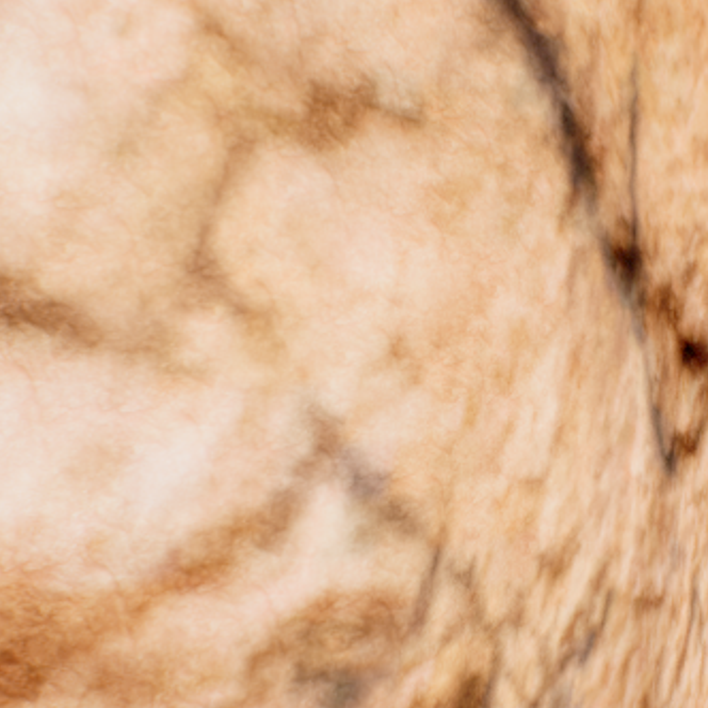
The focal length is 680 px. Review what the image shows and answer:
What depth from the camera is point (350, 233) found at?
2221 mm

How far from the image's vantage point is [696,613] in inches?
159

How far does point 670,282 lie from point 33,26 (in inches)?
121

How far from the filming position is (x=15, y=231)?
6.04 ft

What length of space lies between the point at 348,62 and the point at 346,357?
3.08 ft

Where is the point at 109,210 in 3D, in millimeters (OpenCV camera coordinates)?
(-603, -358, 1936)

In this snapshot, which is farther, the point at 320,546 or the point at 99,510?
the point at 320,546

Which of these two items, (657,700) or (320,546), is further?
(657,700)

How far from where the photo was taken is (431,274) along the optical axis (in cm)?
233

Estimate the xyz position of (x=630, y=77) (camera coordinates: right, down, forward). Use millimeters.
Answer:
(1306, -1289, 3132)

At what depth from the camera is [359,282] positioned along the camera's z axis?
2213mm

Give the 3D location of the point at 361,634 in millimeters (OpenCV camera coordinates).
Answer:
(31, 870, 2071)

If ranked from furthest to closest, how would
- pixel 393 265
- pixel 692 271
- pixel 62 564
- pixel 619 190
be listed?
pixel 692 271
pixel 619 190
pixel 393 265
pixel 62 564

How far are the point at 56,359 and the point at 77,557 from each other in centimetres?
49

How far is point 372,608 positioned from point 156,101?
61.9 inches

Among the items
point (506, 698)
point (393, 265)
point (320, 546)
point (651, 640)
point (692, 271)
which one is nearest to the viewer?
point (320, 546)

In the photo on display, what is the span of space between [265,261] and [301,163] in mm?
334

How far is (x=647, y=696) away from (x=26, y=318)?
3.46 m

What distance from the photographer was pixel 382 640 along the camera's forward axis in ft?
6.88

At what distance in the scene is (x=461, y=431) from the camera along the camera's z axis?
232 cm

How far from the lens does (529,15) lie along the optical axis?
265 centimetres

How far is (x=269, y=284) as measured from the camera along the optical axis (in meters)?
2.09

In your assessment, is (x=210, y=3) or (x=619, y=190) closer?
(x=210, y=3)
